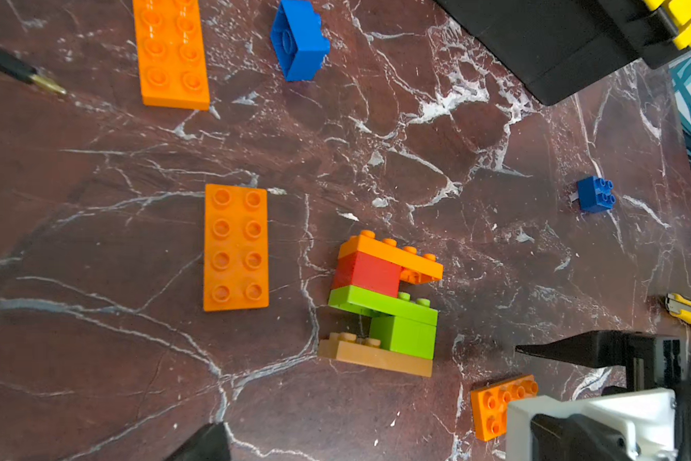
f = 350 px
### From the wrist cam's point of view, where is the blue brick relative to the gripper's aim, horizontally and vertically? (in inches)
Left: 2.3 in, then up: 3.7 in

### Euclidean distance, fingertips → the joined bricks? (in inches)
4.4 in

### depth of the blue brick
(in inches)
8.3 in

